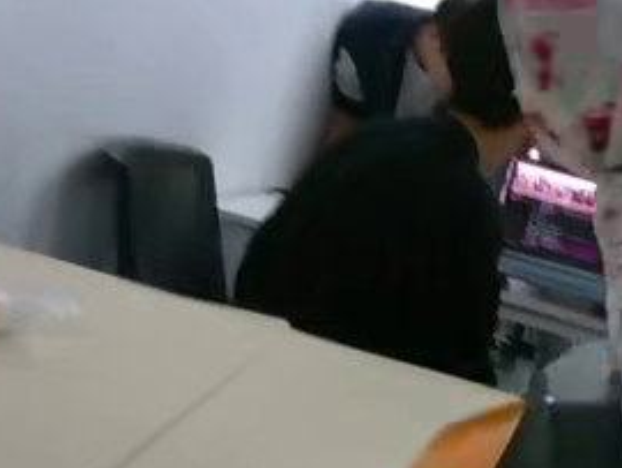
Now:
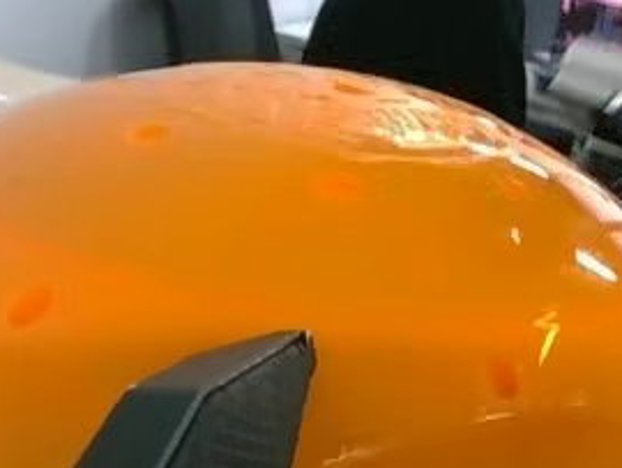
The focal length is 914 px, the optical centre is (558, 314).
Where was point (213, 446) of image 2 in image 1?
on the gripper
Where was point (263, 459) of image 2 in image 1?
on the gripper
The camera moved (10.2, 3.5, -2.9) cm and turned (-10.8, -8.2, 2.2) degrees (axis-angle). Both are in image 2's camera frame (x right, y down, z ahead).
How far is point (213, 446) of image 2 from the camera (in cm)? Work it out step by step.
In image 1: it moves with the camera, so can't triangulate
Depth ~ 7.3 cm
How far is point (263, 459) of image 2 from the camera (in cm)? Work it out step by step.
In image 1: it moves with the camera, so can't triangulate
Depth ~ 8.6 cm
